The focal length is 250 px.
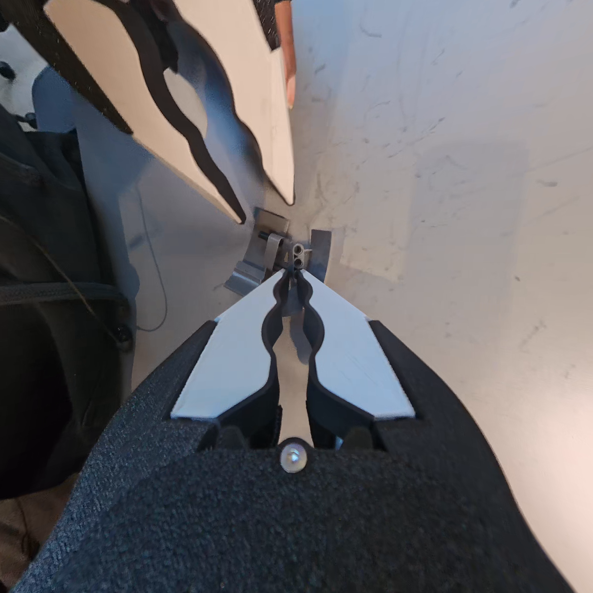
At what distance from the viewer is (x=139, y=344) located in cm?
21.9

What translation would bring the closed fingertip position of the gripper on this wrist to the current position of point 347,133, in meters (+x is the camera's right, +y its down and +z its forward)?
(0.030, -0.081, -0.007)

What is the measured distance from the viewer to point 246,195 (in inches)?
6.76

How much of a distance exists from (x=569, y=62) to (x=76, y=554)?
0.23 m

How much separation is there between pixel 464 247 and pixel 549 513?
0.14 m

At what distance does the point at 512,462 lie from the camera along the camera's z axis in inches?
5.08

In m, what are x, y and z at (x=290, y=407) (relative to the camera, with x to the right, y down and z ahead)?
(-0.004, 0.077, 0.172)

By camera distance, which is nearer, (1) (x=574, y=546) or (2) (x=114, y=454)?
(2) (x=114, y=454)

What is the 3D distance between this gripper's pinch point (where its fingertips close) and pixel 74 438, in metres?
0.24

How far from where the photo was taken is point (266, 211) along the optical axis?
16.6 centimetres

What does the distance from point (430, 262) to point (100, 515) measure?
153mm

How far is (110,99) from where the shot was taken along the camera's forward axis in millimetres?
105

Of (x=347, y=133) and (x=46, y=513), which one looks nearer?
(x=347, y=133)

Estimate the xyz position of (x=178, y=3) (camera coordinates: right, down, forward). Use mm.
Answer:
(-40, -99, 84)

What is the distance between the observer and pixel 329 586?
0.04 metres

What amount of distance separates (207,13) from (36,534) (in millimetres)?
2063

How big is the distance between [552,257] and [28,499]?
6.499 feet

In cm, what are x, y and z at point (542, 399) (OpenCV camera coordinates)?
(12.2, 5.1, 12.3)

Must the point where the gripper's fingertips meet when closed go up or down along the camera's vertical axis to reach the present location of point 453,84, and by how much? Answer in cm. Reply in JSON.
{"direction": "up", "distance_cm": 9.3}

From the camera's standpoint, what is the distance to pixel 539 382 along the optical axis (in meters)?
0.12

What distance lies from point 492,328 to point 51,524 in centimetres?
178.5

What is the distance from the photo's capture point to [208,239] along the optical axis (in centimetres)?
18.5

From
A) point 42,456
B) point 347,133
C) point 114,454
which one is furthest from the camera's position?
point 42,456

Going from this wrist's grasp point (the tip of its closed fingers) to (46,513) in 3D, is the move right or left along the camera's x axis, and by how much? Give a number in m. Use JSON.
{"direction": "left", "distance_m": 1.084}

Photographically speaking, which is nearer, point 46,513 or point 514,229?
point 514,229

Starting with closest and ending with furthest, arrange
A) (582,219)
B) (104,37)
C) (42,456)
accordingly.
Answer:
(104,37) → (582,219) → (42,456)

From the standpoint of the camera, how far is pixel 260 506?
0.04 metres
